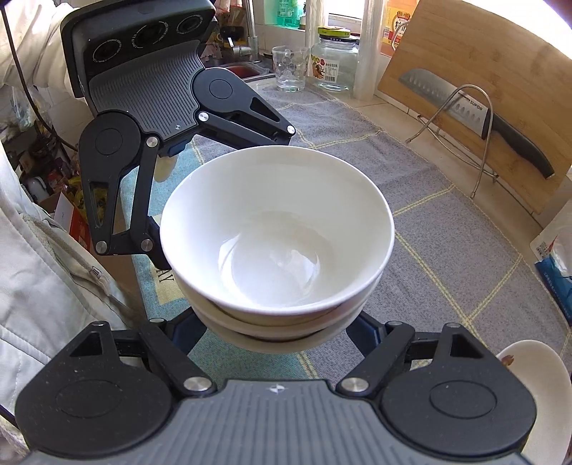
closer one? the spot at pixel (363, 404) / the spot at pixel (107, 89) the spot at pixel (363, 404)
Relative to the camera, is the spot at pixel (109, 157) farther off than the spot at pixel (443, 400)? yes
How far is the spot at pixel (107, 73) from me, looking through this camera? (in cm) about 11.1 cm
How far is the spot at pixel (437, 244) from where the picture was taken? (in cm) about 26.1 cm
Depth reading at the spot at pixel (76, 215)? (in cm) about 117.7 cm
